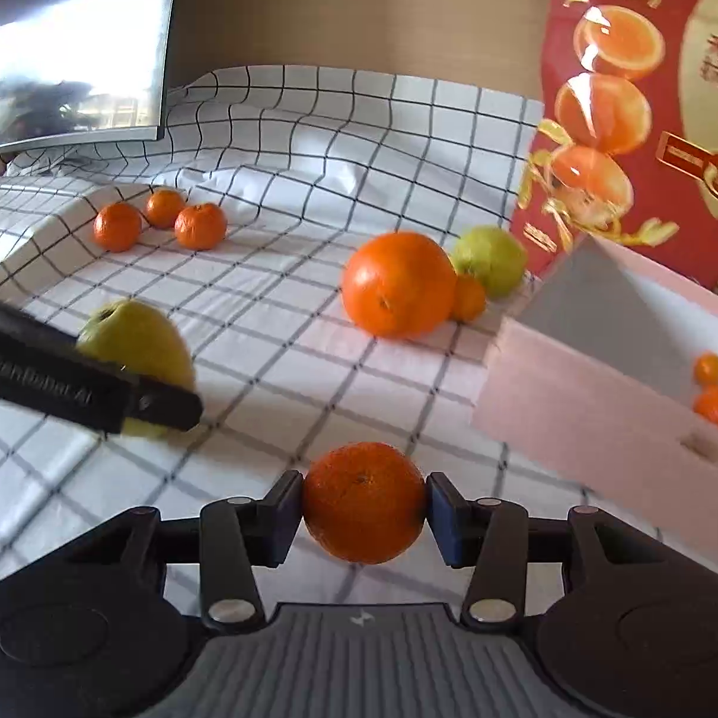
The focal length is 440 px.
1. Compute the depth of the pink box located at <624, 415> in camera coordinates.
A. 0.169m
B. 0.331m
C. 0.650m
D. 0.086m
A.
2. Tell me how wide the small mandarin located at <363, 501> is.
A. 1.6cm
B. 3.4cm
B.
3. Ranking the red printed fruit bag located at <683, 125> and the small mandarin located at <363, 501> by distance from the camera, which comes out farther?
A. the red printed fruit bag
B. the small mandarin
A.
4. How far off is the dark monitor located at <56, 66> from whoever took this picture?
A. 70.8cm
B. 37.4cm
B.
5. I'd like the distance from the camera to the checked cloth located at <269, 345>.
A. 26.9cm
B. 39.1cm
A.
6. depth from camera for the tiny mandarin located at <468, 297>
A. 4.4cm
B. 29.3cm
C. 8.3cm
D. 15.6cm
B.
